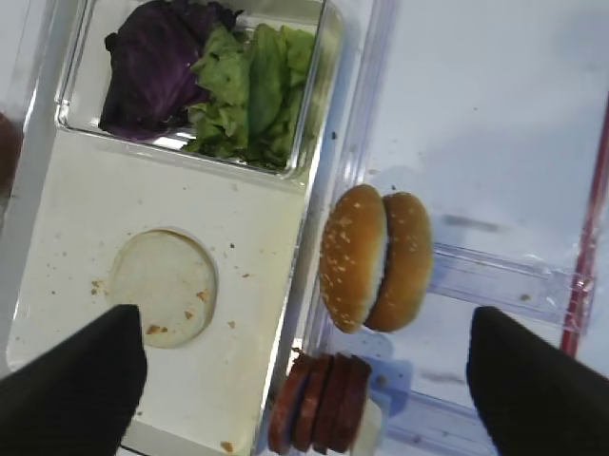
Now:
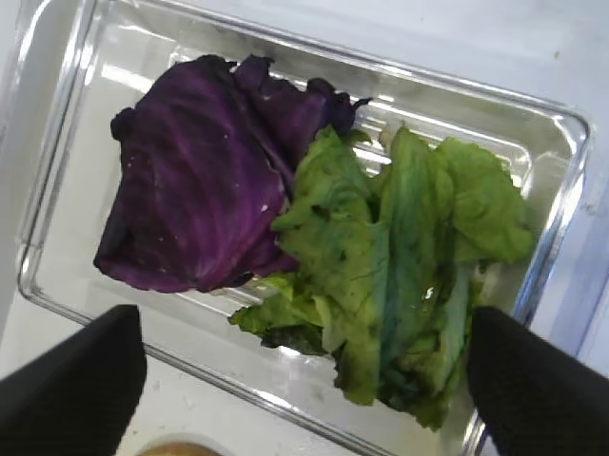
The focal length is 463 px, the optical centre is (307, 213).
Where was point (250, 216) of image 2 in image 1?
[181, 69]
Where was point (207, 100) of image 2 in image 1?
[156, 17]
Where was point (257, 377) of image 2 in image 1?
[199, 184]
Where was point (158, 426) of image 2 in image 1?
[143, 226]
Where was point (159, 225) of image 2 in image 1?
[134, 88]
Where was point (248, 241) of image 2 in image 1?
[181, 84]
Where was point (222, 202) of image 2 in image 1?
[166, 65]
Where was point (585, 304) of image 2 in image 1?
[369, 108]
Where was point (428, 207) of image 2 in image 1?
[274, 57]
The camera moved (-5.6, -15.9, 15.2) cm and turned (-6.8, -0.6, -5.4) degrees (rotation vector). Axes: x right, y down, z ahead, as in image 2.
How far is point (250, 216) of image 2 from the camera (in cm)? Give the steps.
Match in image 1: (181, 69)
Lens distortion: small
With the camera's turn undone = (181, 69) rotated by (6.8, 0.6, 5.4) degrees = (198, -5)
Parallax in y = -5 − 216 = -221 px
Pixels from centre = -5 − 213 = -218 px
Depth = (focal length × move down − pixels from centre × move ahead) / parallax = (463 × (-15.9) − (-218) × 15.2) / (-221) = (-7361.7 − (-3313.6)) / (-221) = -4048.1 / (-221) = 18.3 cm
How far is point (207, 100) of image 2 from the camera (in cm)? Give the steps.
Match in image 1: (156, 17)
Lens distortion: small
With the camera's turn undone = (156, 17) rotated by (6.8, 0.6, 5.4) degrees = (175, -65)
Parallax in y = -65 − 100 = -165 px
Pixels from centre = -65 − 213 = -278 px
Depth = (focal length × move down − pixels from centre × move ahead) / parallax = (463 × (-15.9) − (-278) × 15.2) / (-165) = (-7361.7 − (-4225.6)) / (-165) = -3136.1 / (-165) = 19.0 cm
